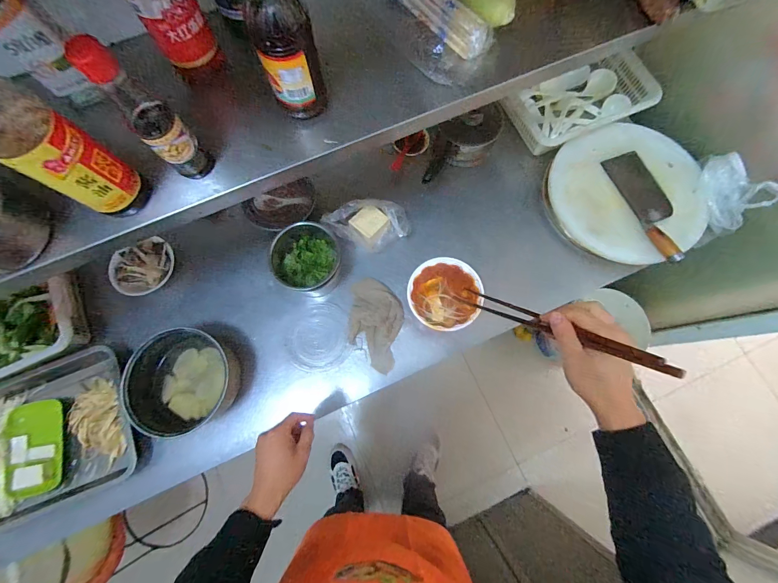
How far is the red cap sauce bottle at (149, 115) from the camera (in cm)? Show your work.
Endpoints: (74, 35), (204, 176)
True size ≈ 21.1 cm
Size in pixels = √((204 − 74)² + (176 − 35)²) = 192 px
Focal length ≈ 330 px
Distance from the camera = focal length × true size ÷ size in pixels = 330 × 21.1 ÷ 192 = 36.3 cm
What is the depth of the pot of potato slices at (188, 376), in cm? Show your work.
Endpoints: (121, 382), (241, 382)
True size ≈ 25.9 cm
Size in pixels = 241 − 121 = 120 px
Distance from the camera = focal length × true size ÷ size in pixels = 330 × 25.9 ÷ 120 = 71.2 cm
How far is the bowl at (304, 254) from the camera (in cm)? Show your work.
Endpoints: (308, 221), (309, 294)
True size ≈ 16.9 cm
Size in pixels = √((309 − 308)² + (294 − 221)²) = 73 px
Distance from the camera = focal length × true size ÷ size in pixels = 330 × 16.9 ÷ 73 = 76.4 cm
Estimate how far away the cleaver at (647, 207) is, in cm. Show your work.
Endpoints: (616, 156), (682, 258)
True size ≈ 28.9 cm
Size in pixels = √((682 − 616)² + (258 − 156)²) = 121 px
Distance from the camera = focal length × true size ÷ size in pixels = 330 × 28.9 ÷ 121 = 78.8 cm
